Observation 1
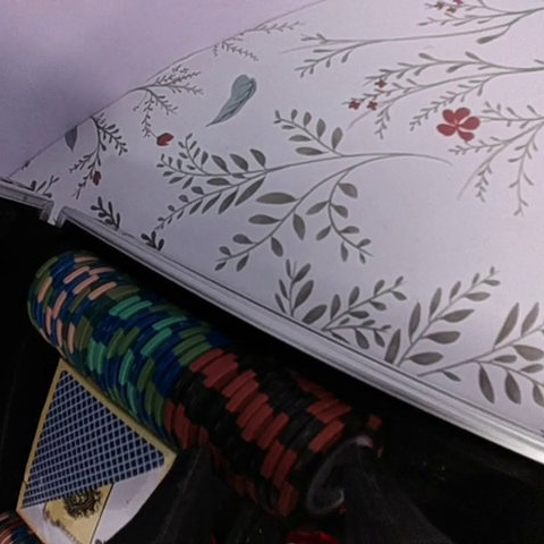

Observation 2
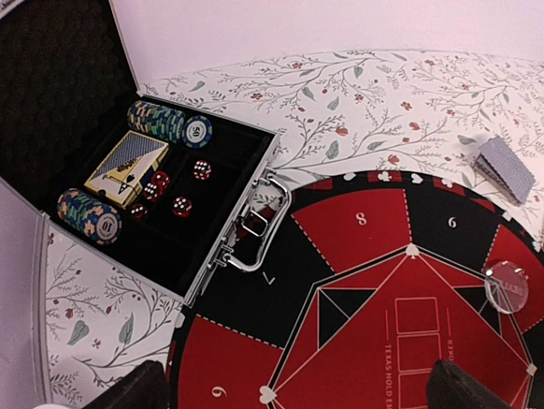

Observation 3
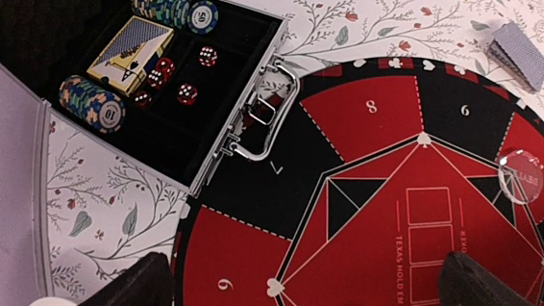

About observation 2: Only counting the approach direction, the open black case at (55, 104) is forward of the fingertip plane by 214 mm.
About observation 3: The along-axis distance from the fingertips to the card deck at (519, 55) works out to 282 mm.
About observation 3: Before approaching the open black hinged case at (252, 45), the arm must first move 58 mm to the left and 0 mm up.
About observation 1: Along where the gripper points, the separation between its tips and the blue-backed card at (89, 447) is 19 mm.
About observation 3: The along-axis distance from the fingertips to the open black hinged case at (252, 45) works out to 276 mm.
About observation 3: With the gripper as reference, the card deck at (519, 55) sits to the right.
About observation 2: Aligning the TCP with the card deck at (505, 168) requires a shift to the right.
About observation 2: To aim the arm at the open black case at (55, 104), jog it 250 mm to the left and 89 mm up.
